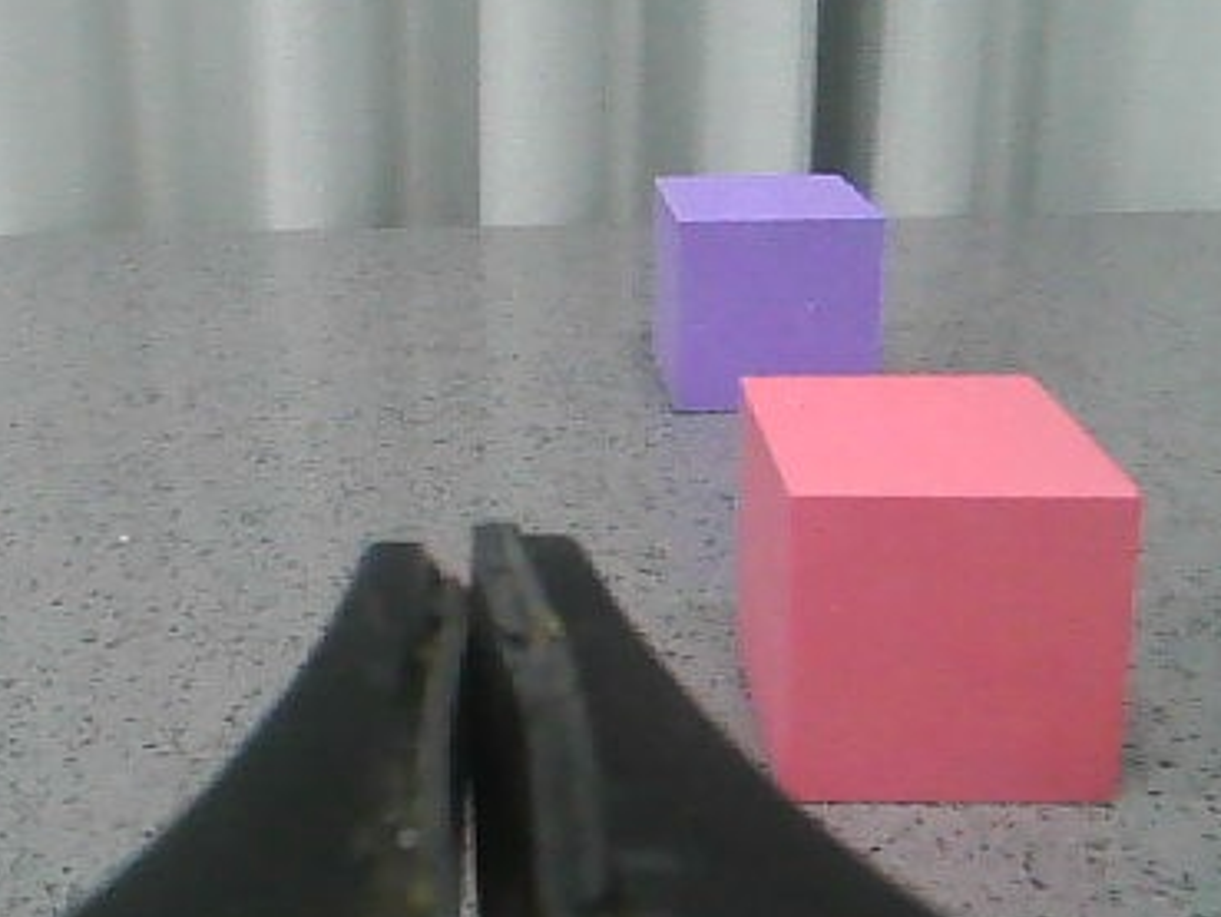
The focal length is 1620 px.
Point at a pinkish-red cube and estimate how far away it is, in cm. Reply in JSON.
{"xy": [941, 531], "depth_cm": 28.0}
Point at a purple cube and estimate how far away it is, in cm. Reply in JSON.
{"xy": [766, 286], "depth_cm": 47.8}
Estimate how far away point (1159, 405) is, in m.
0.488
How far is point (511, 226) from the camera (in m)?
0.715
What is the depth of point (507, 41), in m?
0.700
